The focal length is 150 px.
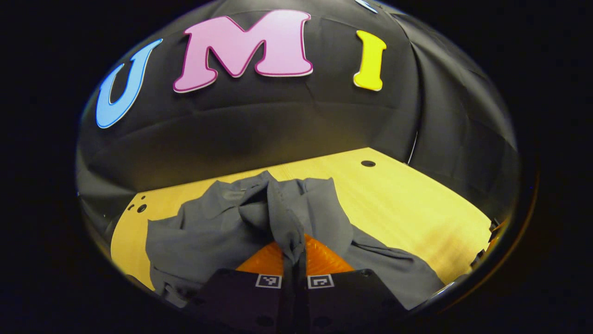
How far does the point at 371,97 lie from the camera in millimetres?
416

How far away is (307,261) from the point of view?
8.8 centimetres

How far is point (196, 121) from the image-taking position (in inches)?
11.97

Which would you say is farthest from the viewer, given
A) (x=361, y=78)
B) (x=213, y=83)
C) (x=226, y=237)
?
(x=361, y=78)

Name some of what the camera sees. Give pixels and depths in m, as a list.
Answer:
- wooden table (407,204): 0.281 m
- grey garment (218,232): 0.229 m

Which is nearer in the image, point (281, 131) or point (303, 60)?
point (303, 60)

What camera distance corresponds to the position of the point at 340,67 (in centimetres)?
32.0

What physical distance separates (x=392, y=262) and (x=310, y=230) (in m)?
0.156

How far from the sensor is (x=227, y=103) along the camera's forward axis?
1.003ft

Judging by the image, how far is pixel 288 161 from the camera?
0.502m

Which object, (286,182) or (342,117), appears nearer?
(286,182)

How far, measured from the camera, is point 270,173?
0.454 meters

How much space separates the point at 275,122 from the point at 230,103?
5.48 inches

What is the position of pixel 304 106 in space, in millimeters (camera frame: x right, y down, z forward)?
(25, -203, 381)

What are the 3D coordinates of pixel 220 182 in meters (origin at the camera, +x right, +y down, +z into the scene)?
(-0.226, 0.039, 0.403)

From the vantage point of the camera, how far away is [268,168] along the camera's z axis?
48.2 cm

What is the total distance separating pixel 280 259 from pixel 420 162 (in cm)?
79.5

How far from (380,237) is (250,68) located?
1.631 feet
